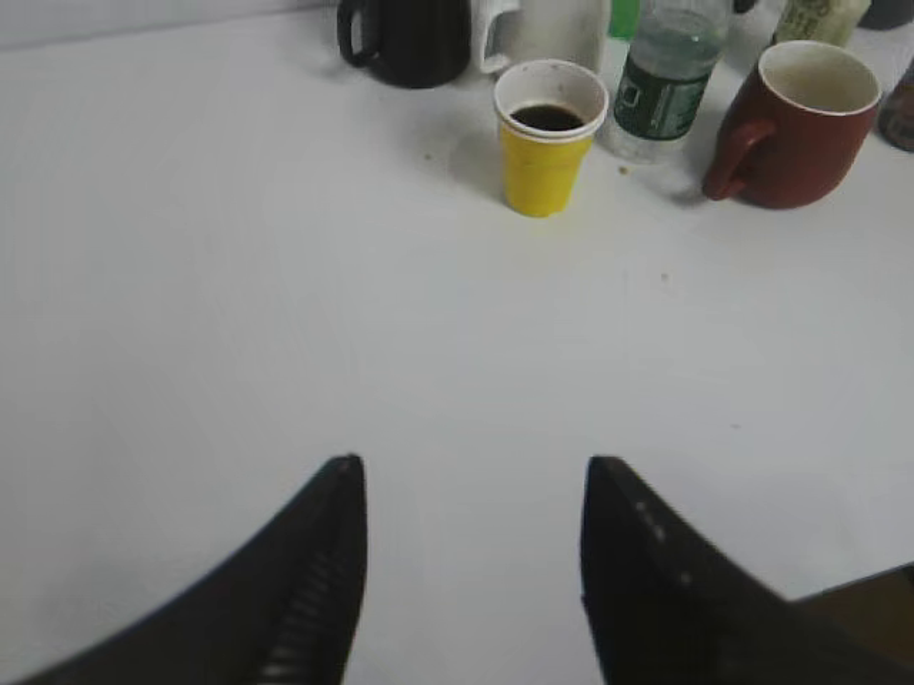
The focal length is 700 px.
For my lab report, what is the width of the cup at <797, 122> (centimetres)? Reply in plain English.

My estimate is 8.8 cm.

